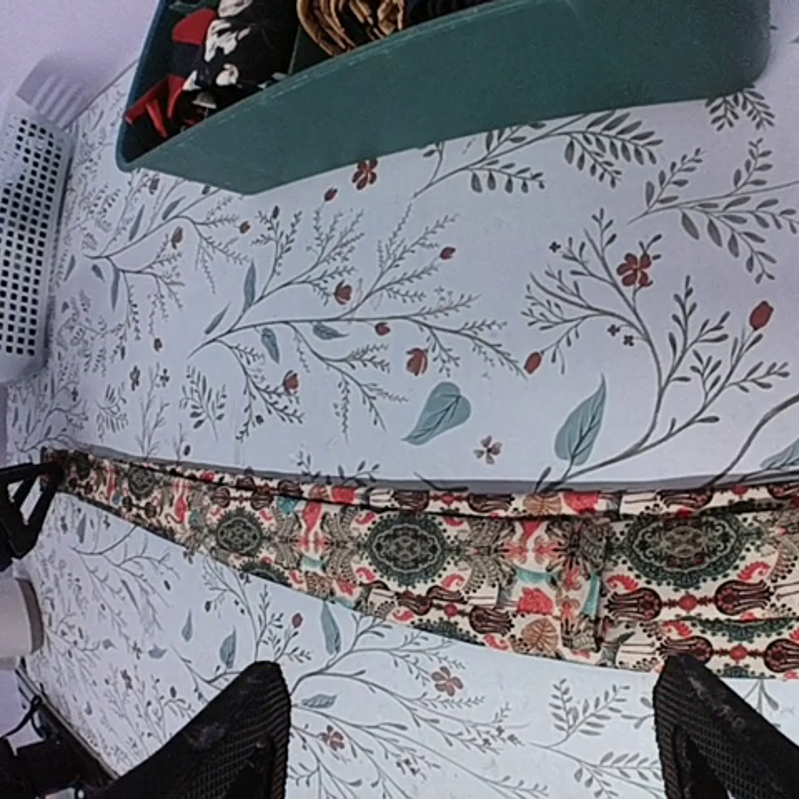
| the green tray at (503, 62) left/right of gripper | right |
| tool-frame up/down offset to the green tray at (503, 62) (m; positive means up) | 0.12 |
